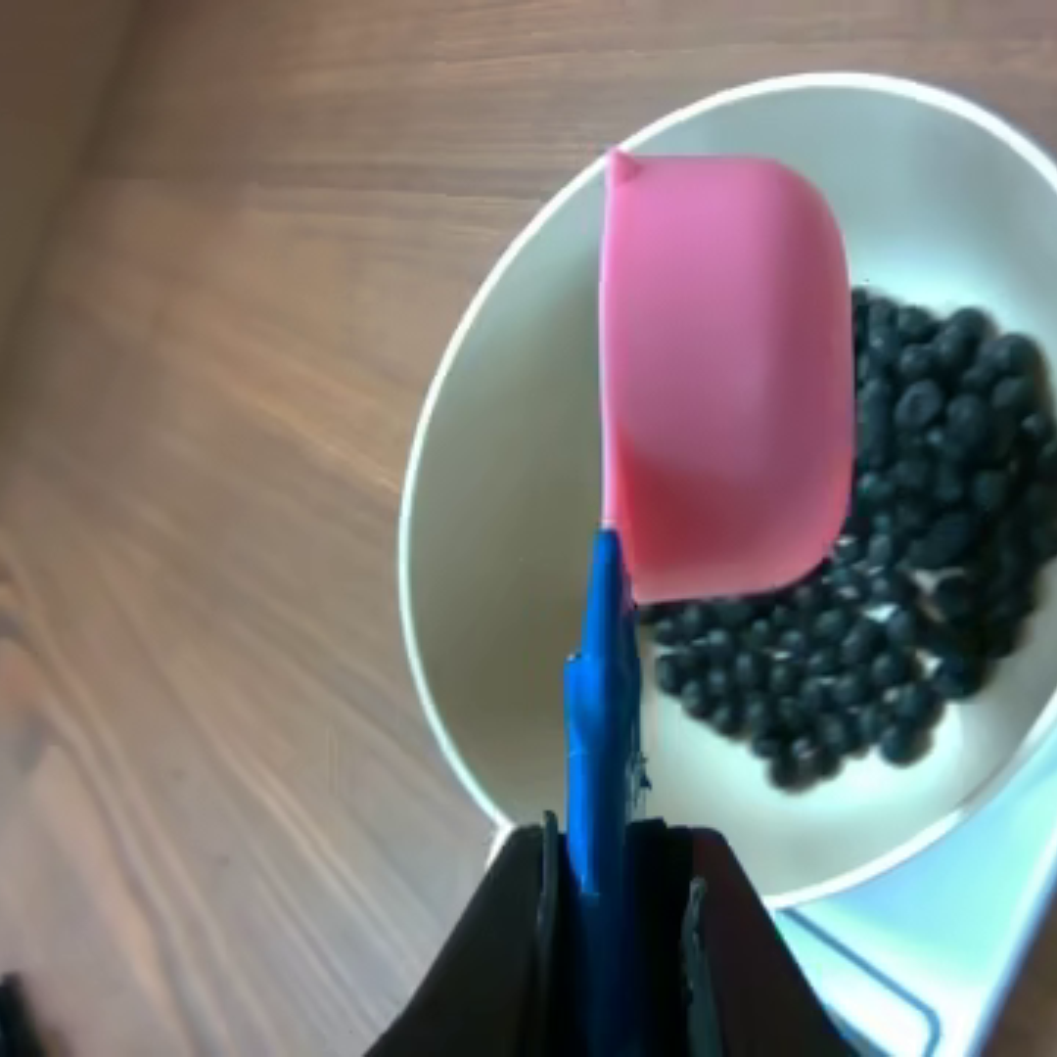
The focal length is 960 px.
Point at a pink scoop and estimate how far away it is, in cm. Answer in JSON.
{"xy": [729, 394], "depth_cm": 12.2}
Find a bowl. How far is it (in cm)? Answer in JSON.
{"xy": [970, 224], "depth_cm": 19.4}
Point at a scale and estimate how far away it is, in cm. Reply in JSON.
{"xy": [905, 943], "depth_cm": 22.0}
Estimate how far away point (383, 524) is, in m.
0.411
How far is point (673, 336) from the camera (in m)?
0.122
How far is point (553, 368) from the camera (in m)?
0.254
